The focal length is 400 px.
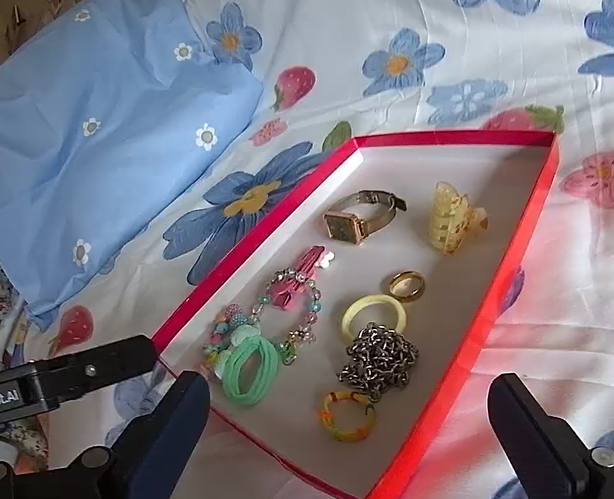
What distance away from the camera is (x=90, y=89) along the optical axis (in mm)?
756

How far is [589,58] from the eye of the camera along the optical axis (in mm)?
382

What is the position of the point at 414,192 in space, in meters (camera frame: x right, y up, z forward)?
(0.090, 0.049, 0.322)

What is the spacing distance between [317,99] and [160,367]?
1.776 feet

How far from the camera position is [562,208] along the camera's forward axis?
0.242 metres

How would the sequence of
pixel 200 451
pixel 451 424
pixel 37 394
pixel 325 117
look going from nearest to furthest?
pixel 37 394, pixel 451 424, pixel 200 451, pixel 325 117

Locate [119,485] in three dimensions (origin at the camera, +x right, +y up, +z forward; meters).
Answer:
(-0.040, -0.047, 0.063)

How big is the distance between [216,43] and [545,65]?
0.708 m

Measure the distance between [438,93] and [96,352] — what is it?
50.3cm

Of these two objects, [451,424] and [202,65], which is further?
[202,65]

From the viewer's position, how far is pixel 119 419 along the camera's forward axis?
337mm

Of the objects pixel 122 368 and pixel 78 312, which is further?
pixel 78 312

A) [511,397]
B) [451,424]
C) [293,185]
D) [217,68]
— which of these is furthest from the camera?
[217,68]

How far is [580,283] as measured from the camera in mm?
179

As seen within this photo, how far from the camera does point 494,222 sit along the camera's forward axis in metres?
0.249

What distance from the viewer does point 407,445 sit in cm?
13.5

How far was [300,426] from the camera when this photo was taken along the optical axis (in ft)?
0.645

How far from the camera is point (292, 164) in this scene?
0.545 metres

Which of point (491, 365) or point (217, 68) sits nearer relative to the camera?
point (491, 365)

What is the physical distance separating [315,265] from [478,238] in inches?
4.69

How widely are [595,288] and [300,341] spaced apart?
0.589ft

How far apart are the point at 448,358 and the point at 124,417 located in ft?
1.031

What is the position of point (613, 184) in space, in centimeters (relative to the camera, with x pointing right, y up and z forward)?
(23.1, 5.3, 23.2)
